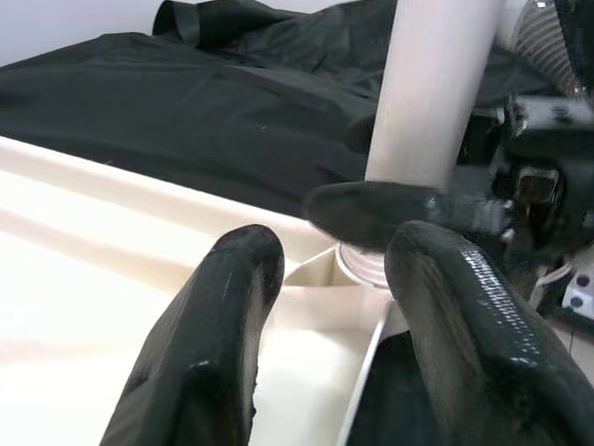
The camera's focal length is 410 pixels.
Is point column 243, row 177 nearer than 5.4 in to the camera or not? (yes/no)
no

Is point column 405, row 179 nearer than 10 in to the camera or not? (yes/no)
yes

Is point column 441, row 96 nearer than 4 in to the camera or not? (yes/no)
no

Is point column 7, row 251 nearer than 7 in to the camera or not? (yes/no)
no

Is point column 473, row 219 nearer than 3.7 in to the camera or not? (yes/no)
no

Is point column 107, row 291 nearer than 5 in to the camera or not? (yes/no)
no

